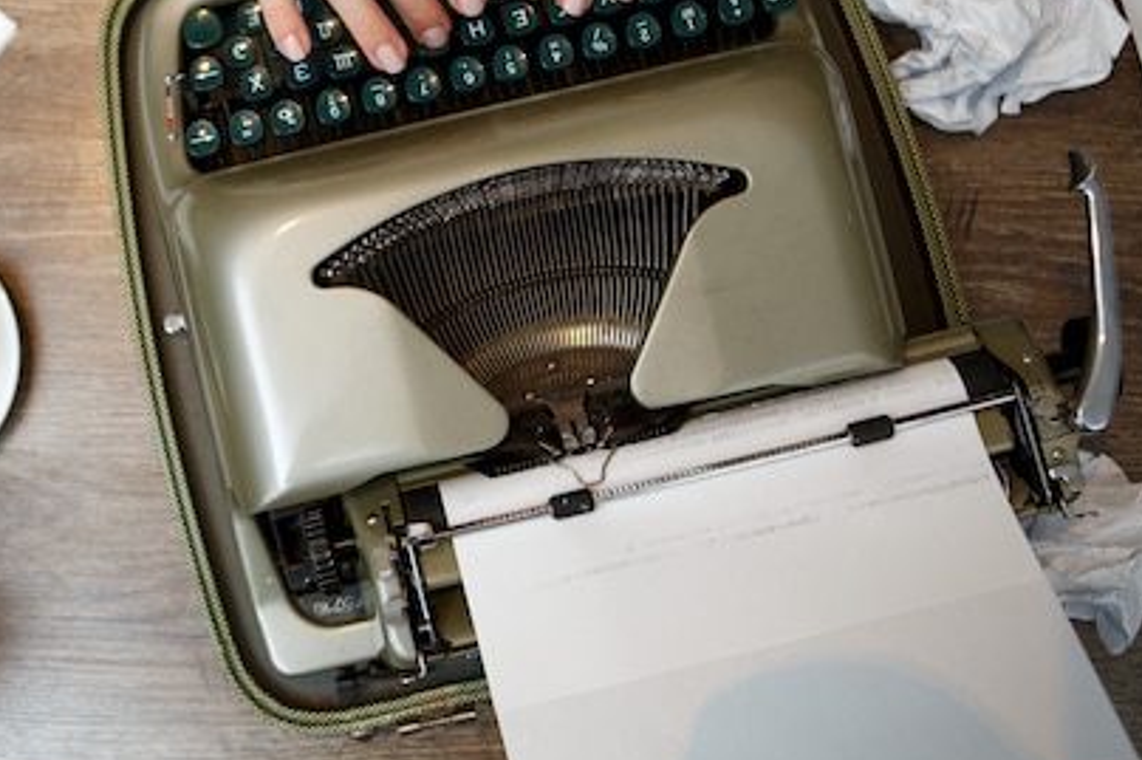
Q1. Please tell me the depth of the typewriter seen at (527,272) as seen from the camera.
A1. 71.7 cm

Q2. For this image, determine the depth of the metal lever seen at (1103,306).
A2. 67.2 cm

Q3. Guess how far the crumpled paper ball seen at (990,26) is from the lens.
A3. 78.2 cm

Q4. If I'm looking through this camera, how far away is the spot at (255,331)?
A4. 68.7 cm

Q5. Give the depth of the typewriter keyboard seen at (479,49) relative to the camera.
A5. 74.5 cm

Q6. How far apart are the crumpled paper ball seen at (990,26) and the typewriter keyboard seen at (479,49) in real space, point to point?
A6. 23.5 cm

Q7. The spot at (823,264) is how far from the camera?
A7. 69.0 cm

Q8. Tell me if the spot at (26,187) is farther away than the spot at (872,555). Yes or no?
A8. Yes

